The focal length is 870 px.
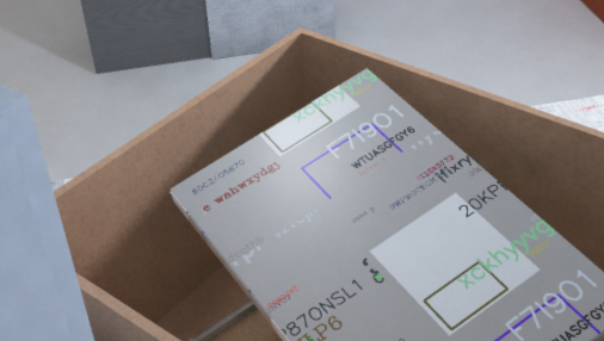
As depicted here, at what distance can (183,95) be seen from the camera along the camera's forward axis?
2383 mm

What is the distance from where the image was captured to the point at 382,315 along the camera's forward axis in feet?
1.649

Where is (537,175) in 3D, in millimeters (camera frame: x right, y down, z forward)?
(165, 4, 616)

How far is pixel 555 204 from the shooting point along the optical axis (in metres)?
0.619

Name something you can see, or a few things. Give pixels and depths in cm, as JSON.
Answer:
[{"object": "book", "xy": [399, 270], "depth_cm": 52.0}, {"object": "hex key", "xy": [220, 328], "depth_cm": 66.1}]

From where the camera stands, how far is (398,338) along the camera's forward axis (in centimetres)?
49.3

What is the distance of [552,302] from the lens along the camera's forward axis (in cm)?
49.5

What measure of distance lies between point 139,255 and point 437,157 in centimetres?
22.6

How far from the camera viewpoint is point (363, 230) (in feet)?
1.772

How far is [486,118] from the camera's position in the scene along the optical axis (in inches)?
24.33

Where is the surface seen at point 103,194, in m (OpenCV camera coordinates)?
(-0.132, 0.016, 0.571)

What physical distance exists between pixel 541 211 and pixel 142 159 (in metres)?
0.286

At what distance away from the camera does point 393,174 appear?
0.564 m
